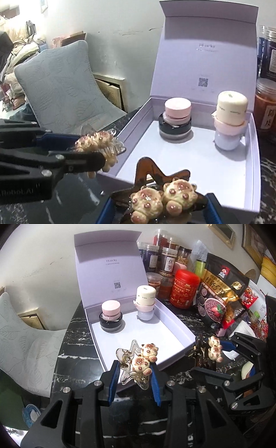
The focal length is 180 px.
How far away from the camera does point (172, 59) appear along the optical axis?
0.377 m

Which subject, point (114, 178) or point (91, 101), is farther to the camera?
point (91, 101)

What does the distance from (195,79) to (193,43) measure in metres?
0.090

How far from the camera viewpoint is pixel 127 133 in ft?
1.021

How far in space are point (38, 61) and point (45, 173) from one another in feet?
2.955

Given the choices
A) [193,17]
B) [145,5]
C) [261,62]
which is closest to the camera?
[261,62]

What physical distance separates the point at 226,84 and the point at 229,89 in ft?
0.034

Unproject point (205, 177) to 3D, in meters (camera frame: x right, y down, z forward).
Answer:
(0.106, 0.101, 0.247)

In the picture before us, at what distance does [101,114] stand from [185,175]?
879mm

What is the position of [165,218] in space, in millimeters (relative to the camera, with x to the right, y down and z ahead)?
(16, 63, 88)

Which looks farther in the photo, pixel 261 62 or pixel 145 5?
pixel 145 5

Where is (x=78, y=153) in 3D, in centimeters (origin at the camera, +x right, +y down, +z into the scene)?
(-5.1, 3.3, 14.0)

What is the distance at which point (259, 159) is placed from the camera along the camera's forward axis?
19.1 centimetres

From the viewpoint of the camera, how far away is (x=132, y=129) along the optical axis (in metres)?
0.326

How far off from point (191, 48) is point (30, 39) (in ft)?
7.864

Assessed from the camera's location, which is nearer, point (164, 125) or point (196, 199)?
point (196, 199)

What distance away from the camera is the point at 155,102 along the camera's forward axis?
38.5 cm

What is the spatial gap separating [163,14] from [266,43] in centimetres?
41.5

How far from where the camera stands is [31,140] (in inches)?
6.10

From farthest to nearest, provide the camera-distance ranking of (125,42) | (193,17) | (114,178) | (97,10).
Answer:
(97,10), (125,42), (193,17), (114,178)

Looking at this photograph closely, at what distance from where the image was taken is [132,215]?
81 millimetres

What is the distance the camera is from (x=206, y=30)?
353mm

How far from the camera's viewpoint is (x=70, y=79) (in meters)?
0.880
